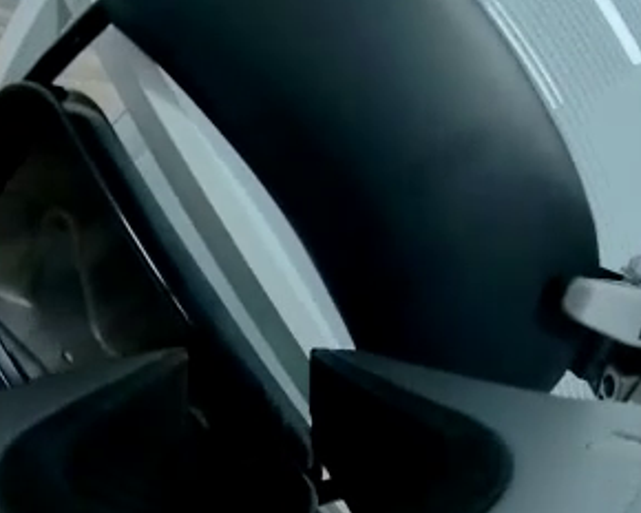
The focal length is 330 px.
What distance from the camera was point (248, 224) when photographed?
25.8 cm

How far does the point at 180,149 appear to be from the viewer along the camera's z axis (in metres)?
0.236

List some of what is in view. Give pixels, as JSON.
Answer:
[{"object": "chair", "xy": [359, 116]}]

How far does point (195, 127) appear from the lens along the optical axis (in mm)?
234

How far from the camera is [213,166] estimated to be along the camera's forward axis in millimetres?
242

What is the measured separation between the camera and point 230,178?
0.251m

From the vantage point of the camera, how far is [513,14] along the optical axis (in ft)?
2.003
